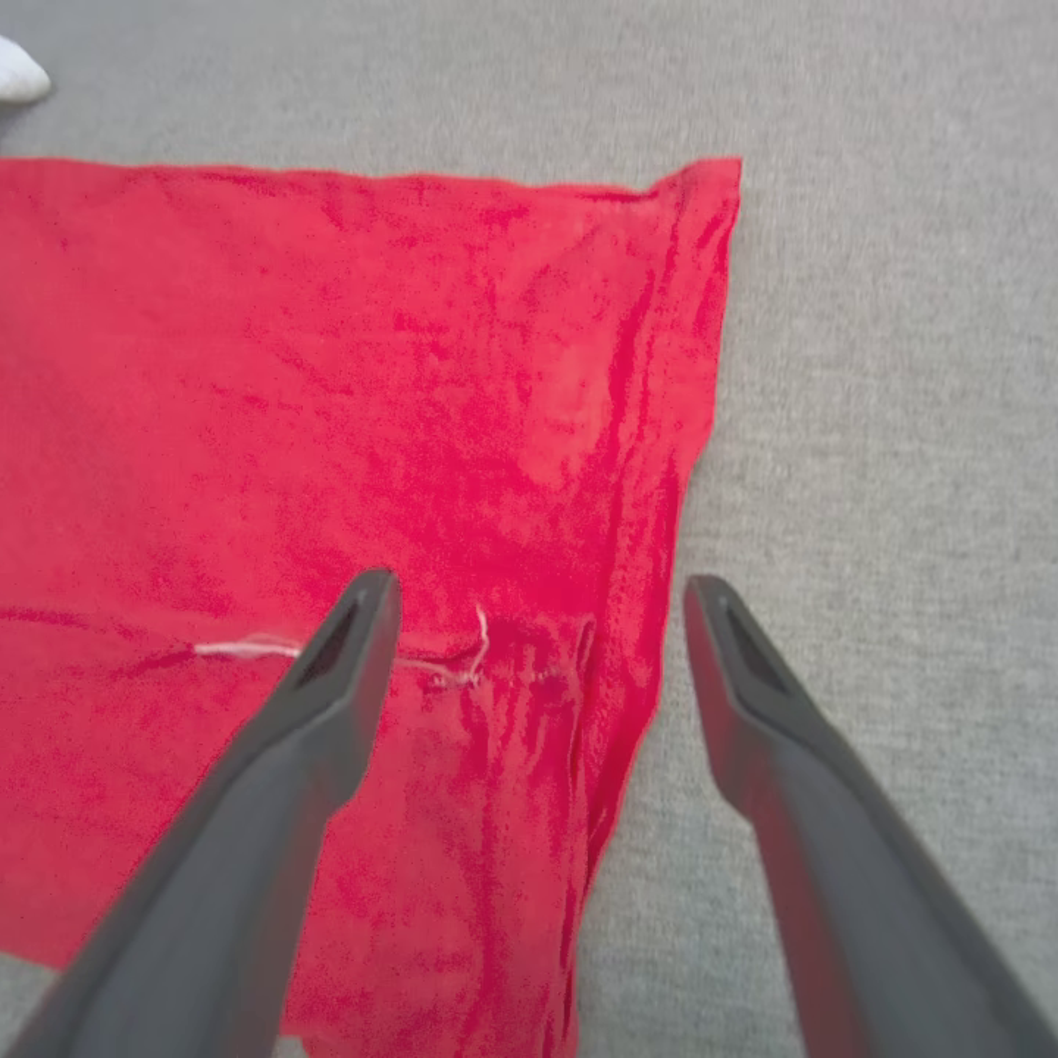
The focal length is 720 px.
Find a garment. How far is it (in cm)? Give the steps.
Pixel: (237, 398)
Edges: (47, 964), (175, 167)
Span in the image = sqrt((175 - 47)^2 + (964 - 167)^2) = 807 px
Actual span: about 23.8 cm
Distance = focal length * actual span / span in the image = 720 * 23.8 / 807 = 21.2 cm
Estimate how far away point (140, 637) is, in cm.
17.8
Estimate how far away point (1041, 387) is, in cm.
17.2
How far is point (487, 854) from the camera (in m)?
0.147
